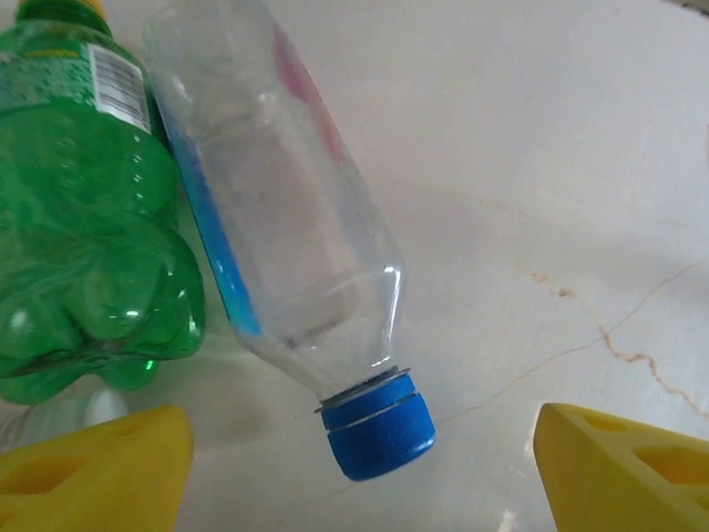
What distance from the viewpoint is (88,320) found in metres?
0.103

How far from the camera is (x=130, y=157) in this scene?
0.128 m

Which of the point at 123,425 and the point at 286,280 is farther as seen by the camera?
the point at 286,280

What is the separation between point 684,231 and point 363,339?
0.160m

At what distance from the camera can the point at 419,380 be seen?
0.528ft

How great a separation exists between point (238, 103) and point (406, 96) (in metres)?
0.095

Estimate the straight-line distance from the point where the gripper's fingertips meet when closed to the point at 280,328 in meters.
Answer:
0.038

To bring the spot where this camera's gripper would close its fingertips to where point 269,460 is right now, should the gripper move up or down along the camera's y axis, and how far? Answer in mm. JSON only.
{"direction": "down", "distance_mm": 32}

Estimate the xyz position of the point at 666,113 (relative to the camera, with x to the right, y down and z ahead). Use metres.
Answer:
(0.149, -0.073, 0.207)

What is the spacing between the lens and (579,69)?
21.2 centimetres

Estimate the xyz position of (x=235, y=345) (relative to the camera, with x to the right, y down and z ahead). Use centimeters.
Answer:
(-4.4, 2.9, 16.1)

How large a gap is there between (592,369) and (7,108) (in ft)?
0.687

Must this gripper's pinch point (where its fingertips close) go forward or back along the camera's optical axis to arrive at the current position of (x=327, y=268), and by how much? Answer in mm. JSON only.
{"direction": "forward", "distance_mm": 26}

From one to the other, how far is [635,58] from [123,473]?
0.269 meters

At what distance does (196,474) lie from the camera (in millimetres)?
147

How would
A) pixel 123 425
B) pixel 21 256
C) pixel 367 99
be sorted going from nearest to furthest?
pixel 123 425
pixel 21 256
pixel 367 99

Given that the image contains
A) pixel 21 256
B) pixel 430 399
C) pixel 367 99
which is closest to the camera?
pixel 21 256

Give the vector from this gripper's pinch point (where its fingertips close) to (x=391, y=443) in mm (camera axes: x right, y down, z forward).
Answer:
(8, 12, 21)

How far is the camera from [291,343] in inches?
4.70

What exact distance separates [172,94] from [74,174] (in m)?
0.040

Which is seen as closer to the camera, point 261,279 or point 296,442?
point 261,279

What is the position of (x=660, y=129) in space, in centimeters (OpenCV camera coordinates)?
(14.5, -6.4, 20.4)

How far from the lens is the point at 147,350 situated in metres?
0.120

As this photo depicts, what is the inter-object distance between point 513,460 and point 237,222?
0.411 ft

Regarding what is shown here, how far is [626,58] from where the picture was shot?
0.710 feet

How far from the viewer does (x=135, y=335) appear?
0.112m

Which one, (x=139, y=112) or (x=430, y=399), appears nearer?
(x=139, y=112)
